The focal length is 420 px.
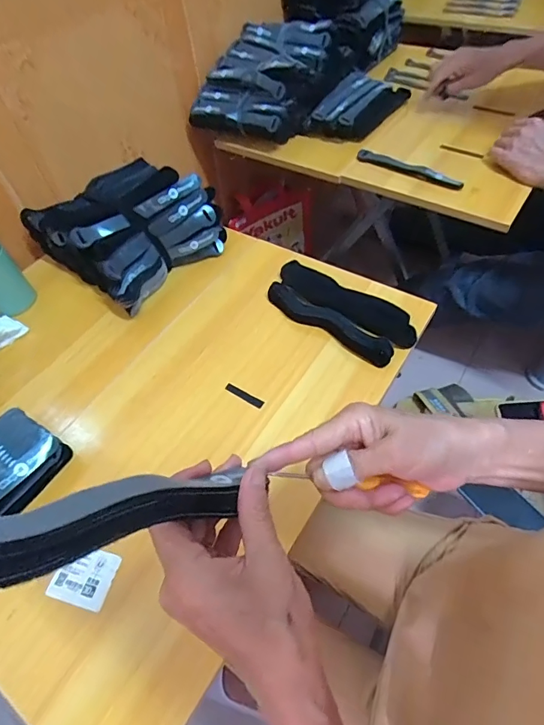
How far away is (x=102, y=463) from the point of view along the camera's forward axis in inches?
18.92

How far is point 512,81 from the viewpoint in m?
0.844

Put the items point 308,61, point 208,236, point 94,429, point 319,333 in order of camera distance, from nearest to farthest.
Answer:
1. point 94,429
2. point 319,333
3. point 208,236
4. point 308,61

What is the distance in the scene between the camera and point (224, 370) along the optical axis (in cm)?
52.8

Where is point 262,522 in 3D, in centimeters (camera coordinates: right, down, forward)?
(-0.5, 8.8, 23.3)

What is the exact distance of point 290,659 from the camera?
8.04 inches

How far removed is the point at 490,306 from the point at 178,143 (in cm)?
73.9

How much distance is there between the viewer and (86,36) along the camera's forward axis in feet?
2.086

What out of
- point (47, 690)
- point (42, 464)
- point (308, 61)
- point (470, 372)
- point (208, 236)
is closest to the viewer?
point (47, 690)

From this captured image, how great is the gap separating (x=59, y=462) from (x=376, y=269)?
1.004 meters

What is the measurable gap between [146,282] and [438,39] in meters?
1.224

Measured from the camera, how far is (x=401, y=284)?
1.061 meters

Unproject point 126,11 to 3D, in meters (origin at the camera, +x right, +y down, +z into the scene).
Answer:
(-0.222, -0.536, 0.647)

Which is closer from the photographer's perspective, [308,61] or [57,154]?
[57,154]

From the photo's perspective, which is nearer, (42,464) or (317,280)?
(42,464)

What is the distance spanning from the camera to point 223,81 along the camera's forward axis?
82.4cm

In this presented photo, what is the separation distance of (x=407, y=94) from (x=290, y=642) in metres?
1.015

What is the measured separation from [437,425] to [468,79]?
33.08 inches

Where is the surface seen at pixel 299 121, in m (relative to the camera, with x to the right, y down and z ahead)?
(0.055, -0.477, 0.837)

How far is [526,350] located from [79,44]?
106.3 centimetres

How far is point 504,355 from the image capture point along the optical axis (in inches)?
40.71

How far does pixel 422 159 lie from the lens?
0.798 meters

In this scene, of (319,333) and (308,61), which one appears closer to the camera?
(319,333)
